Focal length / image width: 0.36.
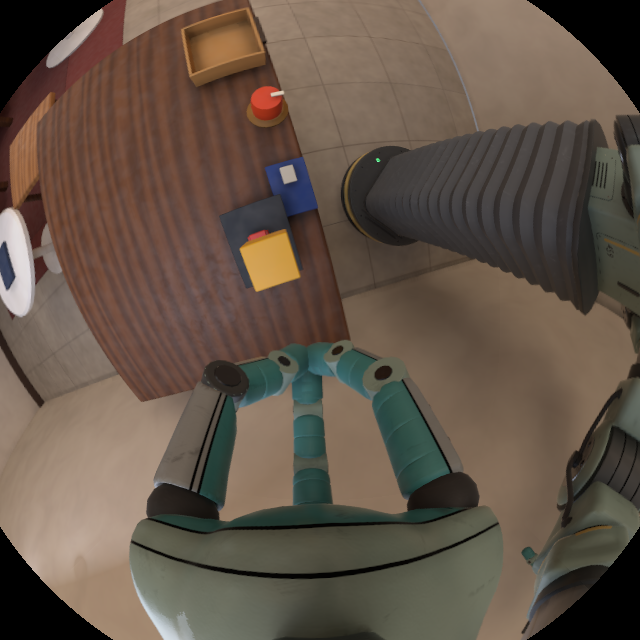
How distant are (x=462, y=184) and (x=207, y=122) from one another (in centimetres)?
63.1

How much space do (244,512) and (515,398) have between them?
0.90 metres

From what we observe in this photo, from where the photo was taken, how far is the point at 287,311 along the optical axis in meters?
0.62

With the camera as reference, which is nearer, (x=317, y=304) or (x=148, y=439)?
(x=317, y=304)

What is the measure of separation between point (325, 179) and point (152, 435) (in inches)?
63.26

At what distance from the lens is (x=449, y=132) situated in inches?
40.89

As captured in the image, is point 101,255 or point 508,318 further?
point 508,318

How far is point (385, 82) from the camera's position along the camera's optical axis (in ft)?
2.77

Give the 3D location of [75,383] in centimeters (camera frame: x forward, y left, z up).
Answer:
(136.5, 259.6, -67.4)

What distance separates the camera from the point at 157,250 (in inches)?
18.75

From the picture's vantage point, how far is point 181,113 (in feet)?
1.07

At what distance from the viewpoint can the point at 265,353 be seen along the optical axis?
0.67m

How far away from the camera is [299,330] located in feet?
2.15

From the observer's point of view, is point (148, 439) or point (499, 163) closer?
point (499, 163)

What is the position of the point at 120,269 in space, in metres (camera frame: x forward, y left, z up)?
(0.468, 0.567, 0.143)

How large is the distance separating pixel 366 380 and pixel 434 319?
1.09 meters

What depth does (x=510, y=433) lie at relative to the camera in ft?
1.46

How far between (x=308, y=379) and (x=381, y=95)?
1.66m

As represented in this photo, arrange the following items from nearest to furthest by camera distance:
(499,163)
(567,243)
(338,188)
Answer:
(567,243), (499,163), (338,188)

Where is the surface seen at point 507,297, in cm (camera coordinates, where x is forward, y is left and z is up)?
(98.0, -104.8, 12.6)

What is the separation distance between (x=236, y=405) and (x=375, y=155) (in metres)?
1.20

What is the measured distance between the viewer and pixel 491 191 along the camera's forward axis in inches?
12.79

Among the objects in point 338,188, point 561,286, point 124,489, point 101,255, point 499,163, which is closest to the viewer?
point 561,286
